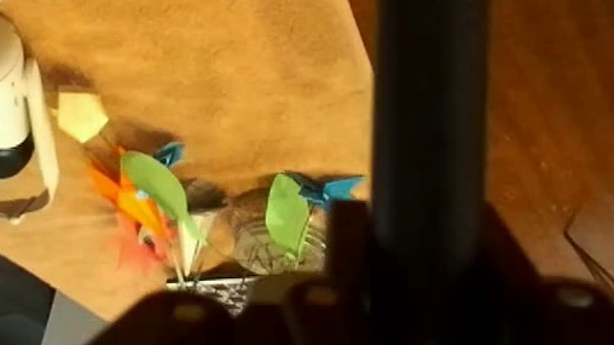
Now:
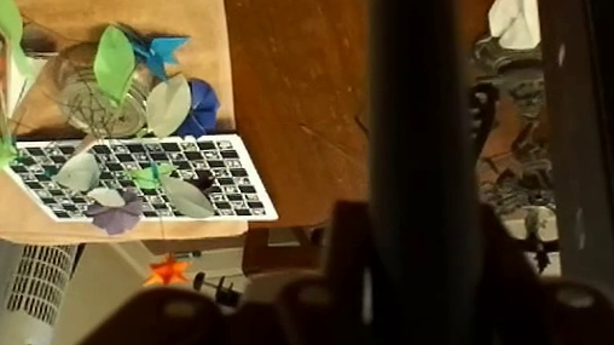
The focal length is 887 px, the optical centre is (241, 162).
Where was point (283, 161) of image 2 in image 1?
hidden
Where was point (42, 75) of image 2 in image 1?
[216, 224]
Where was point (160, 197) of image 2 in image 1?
hidden
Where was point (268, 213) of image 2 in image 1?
hidden
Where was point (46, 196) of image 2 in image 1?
hidden
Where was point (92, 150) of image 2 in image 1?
hidden
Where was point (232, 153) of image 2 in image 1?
hidden
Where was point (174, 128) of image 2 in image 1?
hidden
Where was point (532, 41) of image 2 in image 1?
out of view
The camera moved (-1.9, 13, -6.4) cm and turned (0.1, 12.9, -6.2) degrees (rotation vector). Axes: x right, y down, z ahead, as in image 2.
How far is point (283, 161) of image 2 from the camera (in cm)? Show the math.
In image 1: hidden, so can't triangulate
Estimated depth ≈ 96.2 cm
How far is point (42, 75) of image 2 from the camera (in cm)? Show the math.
In image 1: (216, 224)
Lens distortion: small
Without the rotation = (216, 224) rotated by (-0.1, -12.9, 6.2) degrees = (5, 213)
Shift in y = 213 - 75 = 138 px
Pixels from centre = 213 - 162 = 51 px
Depth = (focal length × move down - pixels from centre × move ahead) / shift = (887 × 13 - 51 × (-6.4)) / 138 = (11531 - (-326.4)) / 138 = 11857.4 / 138 = 85.9 cm
